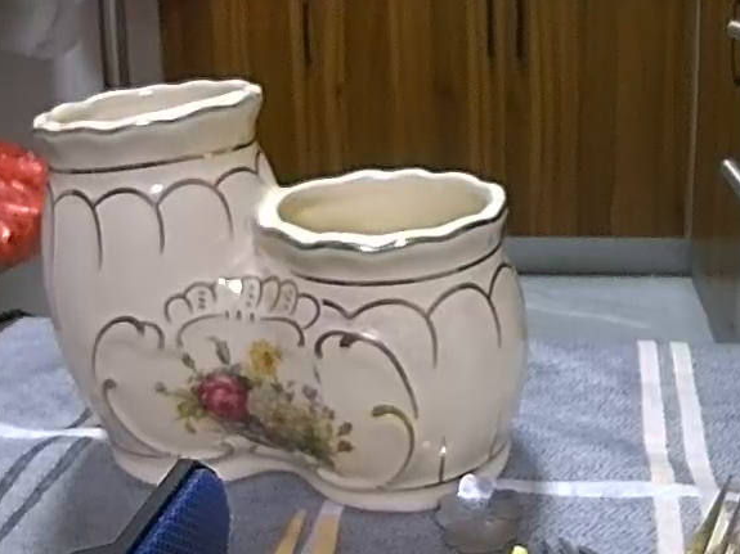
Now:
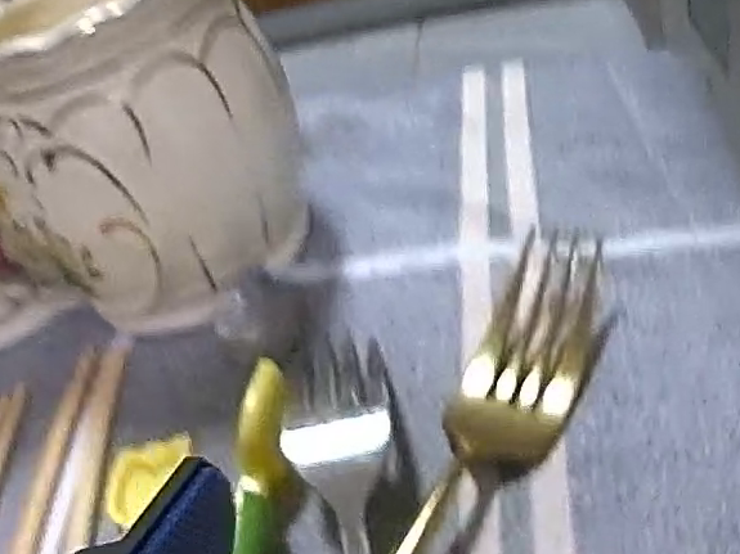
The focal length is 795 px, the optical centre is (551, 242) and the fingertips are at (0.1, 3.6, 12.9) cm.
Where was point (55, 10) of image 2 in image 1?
[350, 212]
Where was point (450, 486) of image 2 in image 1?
out of view
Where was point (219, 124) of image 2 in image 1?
[492, 350]
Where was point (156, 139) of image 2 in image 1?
[444, 350]
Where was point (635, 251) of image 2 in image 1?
out of view
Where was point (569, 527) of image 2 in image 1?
out of view
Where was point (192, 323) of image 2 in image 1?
[412, 508]
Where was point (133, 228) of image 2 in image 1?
[403, 418]
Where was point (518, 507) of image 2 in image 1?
out of view
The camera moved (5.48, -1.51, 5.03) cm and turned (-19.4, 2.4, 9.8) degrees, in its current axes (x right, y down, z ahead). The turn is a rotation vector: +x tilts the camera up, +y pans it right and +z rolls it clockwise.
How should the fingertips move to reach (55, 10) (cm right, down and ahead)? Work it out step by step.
Same point in image 1: (350, 212)
Lens distortion: too large to triangulate
Depth by eye ≈ 20.2 cm
Right of the camera ≈ -15.2 cm
Down from the camera ≈ -7.1 cm
From the fingertips = (right, down, depth) − fingertips = (-15.2, -7.1, 20.2) − (0.1, 3.6, 12.9) = (-15.3, -10.7, 7.3) cm
Between the fingers? no
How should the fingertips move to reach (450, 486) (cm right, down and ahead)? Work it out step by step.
Same point in image 1: out of view, so can't triangulate
Depth by eye ≈ 15.9 cm
Right of the camera ≈ -2.1 cm
Down from the camera ≈ 5.1 cm
From the fingertips = (right, down, depth) − fingertips = (-2.1, 5.1, 15.9) − (0.1, 3.6, 12.9) = (-2.2, 1.5, 3.0) cm
Between the fingers? no
